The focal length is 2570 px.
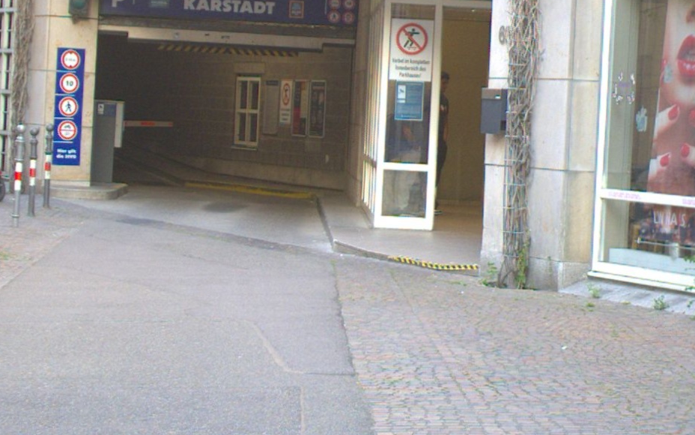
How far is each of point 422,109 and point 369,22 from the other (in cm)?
781

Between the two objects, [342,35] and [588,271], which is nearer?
[588,271]

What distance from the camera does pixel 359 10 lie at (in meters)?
35.6

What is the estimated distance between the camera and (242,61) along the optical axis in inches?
1713

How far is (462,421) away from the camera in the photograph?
12.4 meters

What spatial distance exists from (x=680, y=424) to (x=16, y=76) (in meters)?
27.5

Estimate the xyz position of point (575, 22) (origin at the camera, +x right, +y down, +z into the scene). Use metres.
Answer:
(1.90, -1.60, 21.28)

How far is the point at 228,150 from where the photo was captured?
144 feet

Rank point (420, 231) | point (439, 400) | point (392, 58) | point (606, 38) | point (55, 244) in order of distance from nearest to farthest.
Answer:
point (439, 400), point (606, 38), point (55, 244), point (420, 231), point (392, 58)

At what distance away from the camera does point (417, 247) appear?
2523 centimetres

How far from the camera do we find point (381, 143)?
33.1m

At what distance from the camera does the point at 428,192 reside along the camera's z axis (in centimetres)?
3130

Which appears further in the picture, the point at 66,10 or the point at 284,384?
the point at 66,10

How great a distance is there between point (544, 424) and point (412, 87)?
15754mm

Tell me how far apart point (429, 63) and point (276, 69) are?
1426 cm

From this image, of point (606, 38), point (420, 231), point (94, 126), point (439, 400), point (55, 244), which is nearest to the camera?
point (439, 400)

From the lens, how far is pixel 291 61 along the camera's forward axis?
136ft

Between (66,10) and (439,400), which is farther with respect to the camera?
(66,10)

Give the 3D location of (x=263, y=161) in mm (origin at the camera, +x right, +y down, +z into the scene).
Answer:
(-1394, -920, 42523)

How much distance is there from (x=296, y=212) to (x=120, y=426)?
21.1 m

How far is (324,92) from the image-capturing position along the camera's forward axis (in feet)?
131

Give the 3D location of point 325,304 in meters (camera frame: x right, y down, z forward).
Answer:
(-0.17, 0.64, 19.20)

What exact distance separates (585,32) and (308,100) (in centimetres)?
1964
